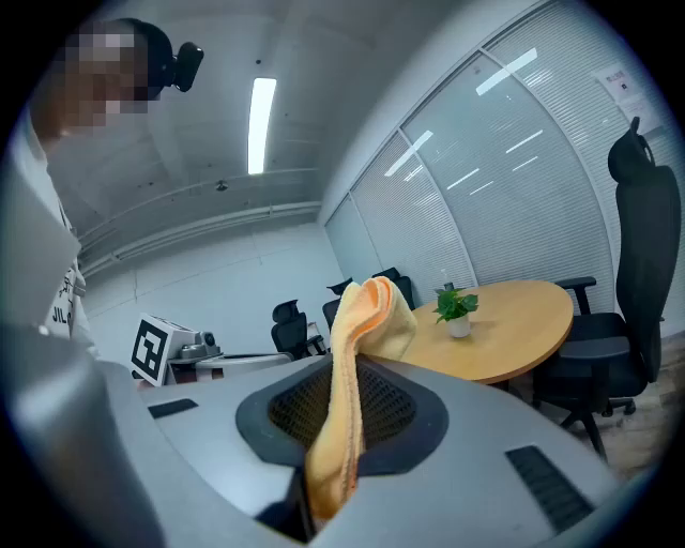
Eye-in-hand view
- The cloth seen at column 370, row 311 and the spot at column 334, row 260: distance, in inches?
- 122.2 in
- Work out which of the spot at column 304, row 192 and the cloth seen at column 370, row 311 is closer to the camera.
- the cloth seen at column 370, row 311
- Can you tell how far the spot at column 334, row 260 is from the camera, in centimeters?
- 318.9 cm
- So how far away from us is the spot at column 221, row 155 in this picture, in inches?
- 70.8 in
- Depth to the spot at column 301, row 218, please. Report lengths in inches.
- 125.1 in
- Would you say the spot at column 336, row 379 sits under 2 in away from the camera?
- no
